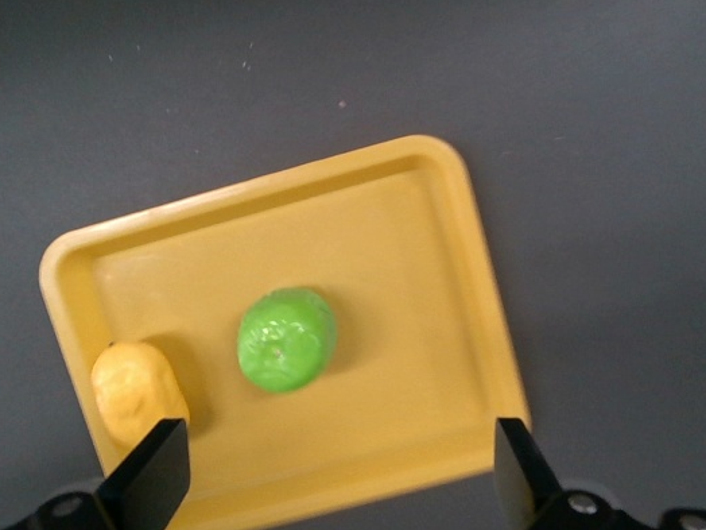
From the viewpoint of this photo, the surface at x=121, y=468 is 12.6 cm away.
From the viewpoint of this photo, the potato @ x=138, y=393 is 39.0 cm away.
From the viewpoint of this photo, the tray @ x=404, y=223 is 41.6 cm away.
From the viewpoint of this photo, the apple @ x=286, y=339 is 36.6 cm away.
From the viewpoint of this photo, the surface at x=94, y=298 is 42.9 cm away.
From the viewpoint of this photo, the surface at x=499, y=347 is 39.9 cm away.
